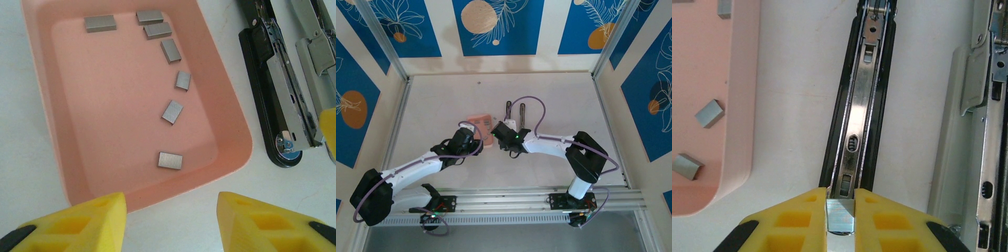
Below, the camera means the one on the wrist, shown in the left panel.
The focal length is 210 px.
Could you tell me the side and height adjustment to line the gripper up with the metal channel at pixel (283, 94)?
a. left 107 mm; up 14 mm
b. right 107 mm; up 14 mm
b
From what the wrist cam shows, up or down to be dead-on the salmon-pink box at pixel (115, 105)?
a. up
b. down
a
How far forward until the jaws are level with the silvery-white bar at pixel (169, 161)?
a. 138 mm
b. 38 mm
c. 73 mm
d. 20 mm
c
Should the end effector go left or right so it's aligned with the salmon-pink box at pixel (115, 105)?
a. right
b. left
b
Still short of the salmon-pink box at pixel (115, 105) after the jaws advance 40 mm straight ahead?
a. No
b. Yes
b
